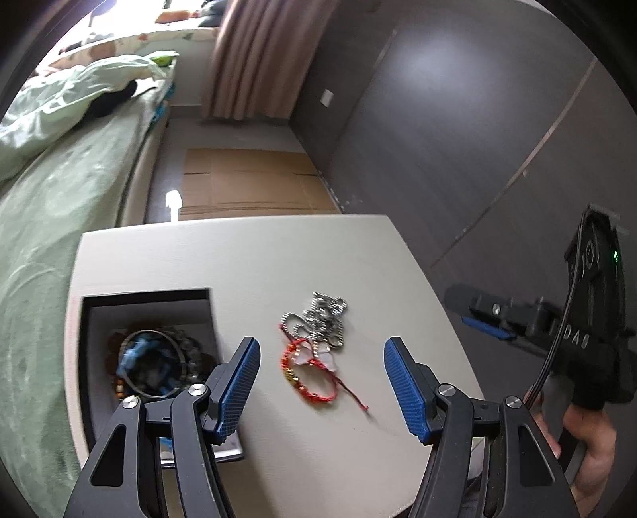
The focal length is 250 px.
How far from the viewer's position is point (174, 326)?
168 millimetres

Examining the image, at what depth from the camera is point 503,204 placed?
463 mm

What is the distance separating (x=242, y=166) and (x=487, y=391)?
4.297 feet

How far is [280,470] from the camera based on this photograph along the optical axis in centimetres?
14.6

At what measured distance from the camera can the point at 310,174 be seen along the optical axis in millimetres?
1182

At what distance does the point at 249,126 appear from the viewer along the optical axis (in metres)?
1.304

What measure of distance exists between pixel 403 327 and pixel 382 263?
9.0 centimetres

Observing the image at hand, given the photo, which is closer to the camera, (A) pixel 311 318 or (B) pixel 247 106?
(A) pixel 311 318

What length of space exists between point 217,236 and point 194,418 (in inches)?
8.71

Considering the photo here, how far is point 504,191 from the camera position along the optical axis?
45.3 cm

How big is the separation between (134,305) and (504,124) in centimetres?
76.5

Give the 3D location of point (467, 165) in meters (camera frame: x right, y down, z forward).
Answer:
(0.400, -0.302, 0.529)

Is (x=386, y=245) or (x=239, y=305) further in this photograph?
(x=386, y=245)

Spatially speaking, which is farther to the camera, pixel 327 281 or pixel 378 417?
pixel 327 281

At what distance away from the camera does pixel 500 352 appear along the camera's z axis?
0.502 m

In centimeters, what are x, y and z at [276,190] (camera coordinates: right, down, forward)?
(-19.3, -38.2, 102.1)

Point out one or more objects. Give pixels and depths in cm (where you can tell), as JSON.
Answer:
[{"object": "metal bangle", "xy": [153, 364]}, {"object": "red cord bracelet", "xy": [308, 376]}, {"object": "silver ball chain", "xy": [321, 321]}, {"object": "white tabletop", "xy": [246, 255], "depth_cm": 24.9}, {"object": "dark jewelry box", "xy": [99, 315]}]

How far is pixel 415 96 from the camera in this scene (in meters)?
0.612
